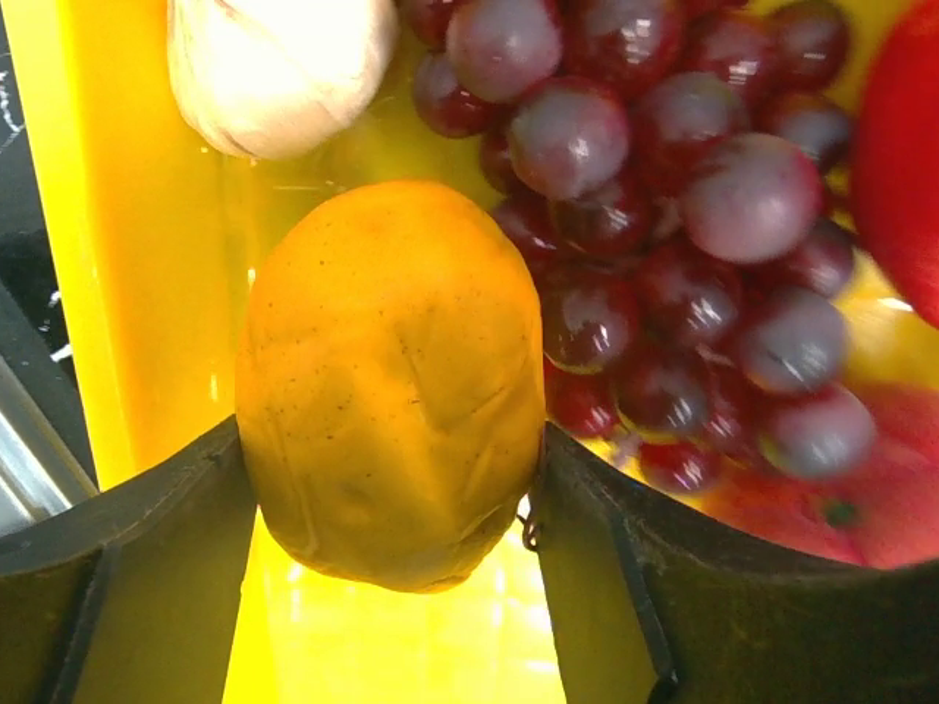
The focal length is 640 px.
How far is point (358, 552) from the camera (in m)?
0.114
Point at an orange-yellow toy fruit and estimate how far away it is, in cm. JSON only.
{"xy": [389, 352], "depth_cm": 10.4}
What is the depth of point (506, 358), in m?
0.106
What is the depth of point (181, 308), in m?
0.158
